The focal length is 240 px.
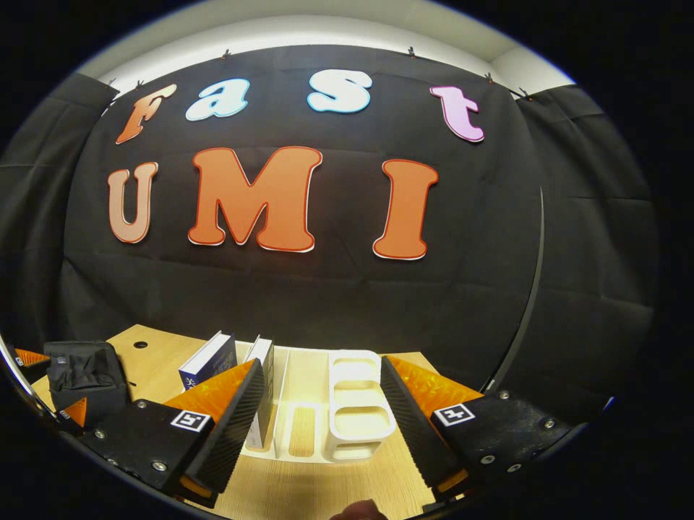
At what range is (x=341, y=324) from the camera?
0.647m

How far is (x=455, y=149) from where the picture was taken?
22.16 inches

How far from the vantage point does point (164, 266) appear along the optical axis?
0.552 m

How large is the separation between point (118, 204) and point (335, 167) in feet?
2.373

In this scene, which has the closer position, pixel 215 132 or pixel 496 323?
pixel 215 132

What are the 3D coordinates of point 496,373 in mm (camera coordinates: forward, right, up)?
(796, 723, -576)

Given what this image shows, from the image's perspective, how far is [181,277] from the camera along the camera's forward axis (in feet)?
1.861

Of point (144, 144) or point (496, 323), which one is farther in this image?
point (496, 323)

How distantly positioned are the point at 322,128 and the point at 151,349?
0.890 metres

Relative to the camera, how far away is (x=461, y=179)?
1.911 feet

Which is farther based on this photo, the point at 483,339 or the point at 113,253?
the point at 483,339

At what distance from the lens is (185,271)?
1.852ft

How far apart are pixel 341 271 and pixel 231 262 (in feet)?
0.972

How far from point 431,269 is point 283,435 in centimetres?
58.5

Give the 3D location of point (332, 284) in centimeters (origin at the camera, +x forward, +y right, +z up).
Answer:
(61.1, -3.6, -7.4)

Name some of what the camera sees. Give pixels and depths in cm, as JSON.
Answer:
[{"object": "white plastic bookshelf", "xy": [356, 404], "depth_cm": 28.5}]

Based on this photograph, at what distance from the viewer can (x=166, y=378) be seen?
38.7cm

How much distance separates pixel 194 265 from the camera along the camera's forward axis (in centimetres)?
56.3
